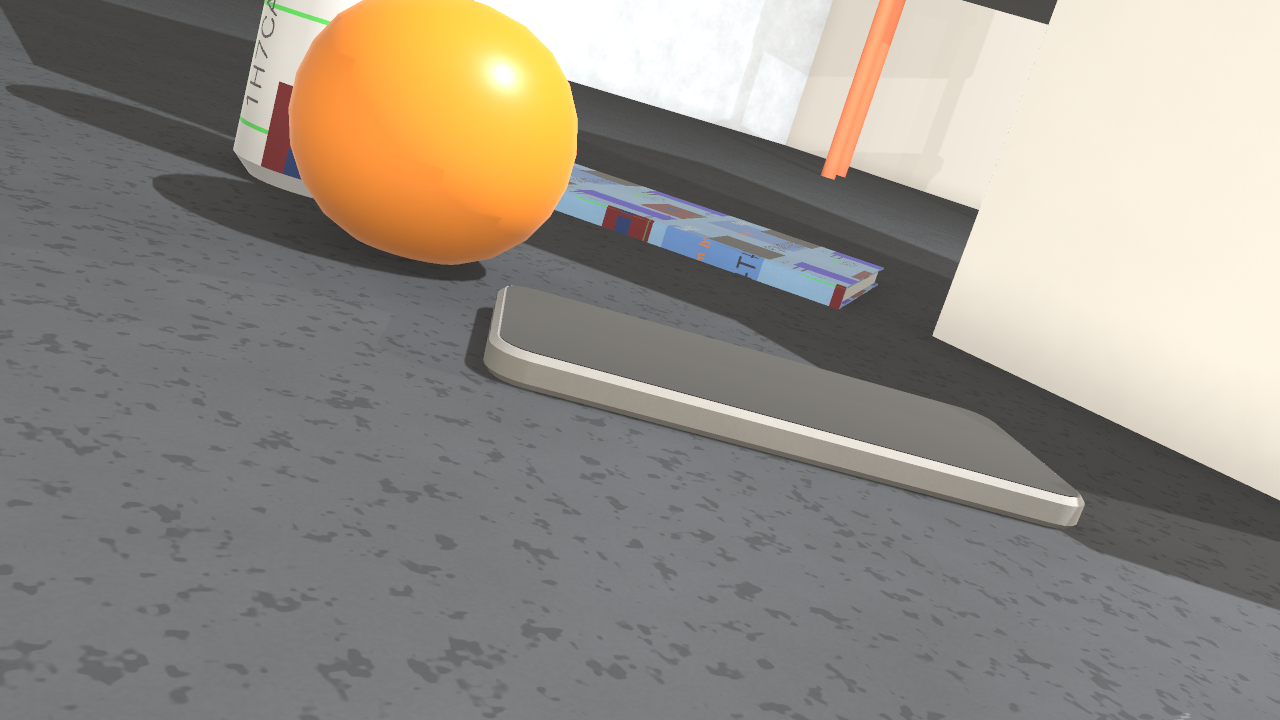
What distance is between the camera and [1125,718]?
0.173 meters

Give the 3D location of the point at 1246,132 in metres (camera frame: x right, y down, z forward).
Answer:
(0.217, -0.081, 0.404)

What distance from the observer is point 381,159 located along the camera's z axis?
0.295m

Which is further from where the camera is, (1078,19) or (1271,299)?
(1078,19)

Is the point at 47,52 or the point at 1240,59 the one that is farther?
the point at 47,52

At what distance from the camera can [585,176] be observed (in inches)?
24.76

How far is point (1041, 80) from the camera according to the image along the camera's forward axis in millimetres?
478

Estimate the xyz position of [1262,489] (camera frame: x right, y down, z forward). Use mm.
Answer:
(213, 44, 386)

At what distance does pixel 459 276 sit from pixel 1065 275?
25.8 centimetres

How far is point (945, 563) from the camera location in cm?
21.6

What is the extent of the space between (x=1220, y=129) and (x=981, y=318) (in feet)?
0.394

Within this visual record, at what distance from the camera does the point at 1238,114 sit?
16.02 inches

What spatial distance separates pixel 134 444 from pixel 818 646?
0.337 feet

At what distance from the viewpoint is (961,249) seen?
1.217m

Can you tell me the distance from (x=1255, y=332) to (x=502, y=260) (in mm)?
262

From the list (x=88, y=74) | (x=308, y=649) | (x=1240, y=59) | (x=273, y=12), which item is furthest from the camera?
(x=88, y=74)

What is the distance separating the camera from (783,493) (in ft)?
0.748

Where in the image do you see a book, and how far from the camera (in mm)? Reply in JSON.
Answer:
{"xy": [717, 238], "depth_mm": 531}
